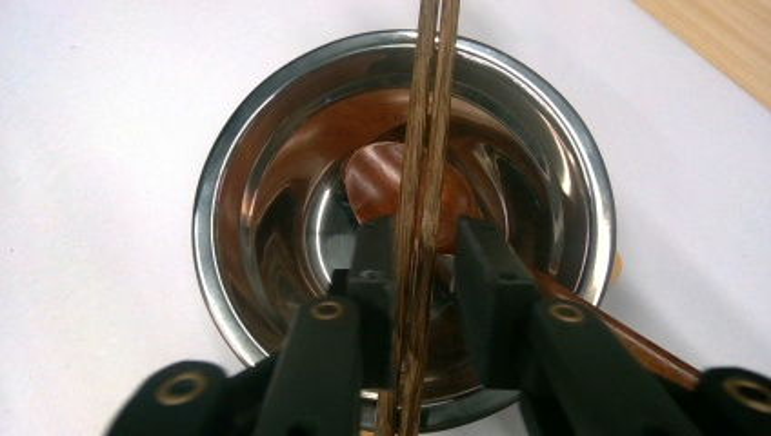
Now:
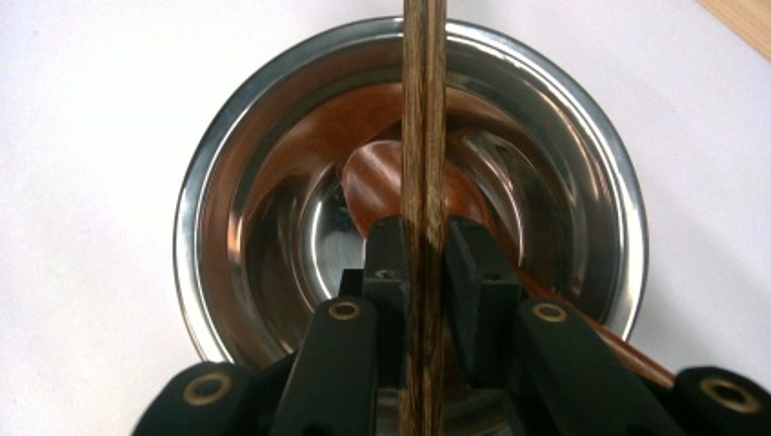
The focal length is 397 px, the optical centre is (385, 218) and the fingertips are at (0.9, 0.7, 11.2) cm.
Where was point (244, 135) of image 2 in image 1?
[256, 132]
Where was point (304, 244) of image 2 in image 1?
[309, 234]
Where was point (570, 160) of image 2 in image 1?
[553, 166]
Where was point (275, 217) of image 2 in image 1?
[282, 208]
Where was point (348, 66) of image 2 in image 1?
[354, 72]
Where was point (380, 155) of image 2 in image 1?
[381, 155]
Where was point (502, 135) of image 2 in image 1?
[495, 141]
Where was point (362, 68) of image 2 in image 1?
[367, 74]
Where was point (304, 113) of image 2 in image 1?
[312, 114]
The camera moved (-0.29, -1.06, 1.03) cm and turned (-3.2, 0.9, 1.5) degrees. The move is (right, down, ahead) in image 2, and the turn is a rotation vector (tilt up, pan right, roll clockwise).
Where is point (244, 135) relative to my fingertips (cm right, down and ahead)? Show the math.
Match in image 1: (256, 132)
Lens distortion: small
Corrected for the turn = (256, 132) rotated by (3.2, -0.9, -1.5) degrees = (245, 112)
Shift in y = 112 - 135 = -23 px
Pixels from centre = 112 - 218 = -106 px
Depth = (focal length * move down - pixels from centre * move ahead) / shift = (397 * (-1.06) - (-106) * 1.03) / (-23) = (-420.82 - (-109.18)) / (-23) = -311.64 / (-23) = 13.5 cm
Right of the camera = (x - centre x) * depth / focal length = (244 - 385) * 13.5 / 397 = -4.8 cm
Down from the camera = (y - centre y) * depth / focal length = (135 - 218) * 13.5 / 397 = -2.8 cm
Offset = (right, down, depth) - fingertips = (-4.8, -2.8, 13.5) - (0.9, 0.7, 11.2) = (-5.7, -3.5, 2.3) cm
Would closing now pinch that exact spot? no
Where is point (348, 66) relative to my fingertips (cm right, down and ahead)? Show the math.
Match in image 1: (354, 72)
Lens distortion: small
Corrected for the turn = (354, 72) rotated by (3.2, -0.9, -1.5) degrees = (343, 47)
Shift in y = 47 - 66 = -19 px
Pixels from centre = 47 - 218 = -171 px
Depth = (focal length * move down - pixels from centre * move ahead) / shift = (397 * (-1.06) - (-171) * 1.03) / (-19) = (-420.82 - (-176.13)) / (-19) = -244.69 / (-19) = 12.9 cm
Right of the camera = (x - centre x) * depth / focal length = (348 - 385) * 12.9 / 397 = -1.2 cm
Down from the camera = (y - centre y) * depth / focal length = (66 - 218) * 12.9 / 397 = -4.9 cm
Offset = (right, down, depth) - fingertips = (-1.2, -4.9, 12.9) - (0.9, 0.7, 11.2) = (-2.1, -5.6, 1.7) cm
Would closing now pinch that exact spot? no
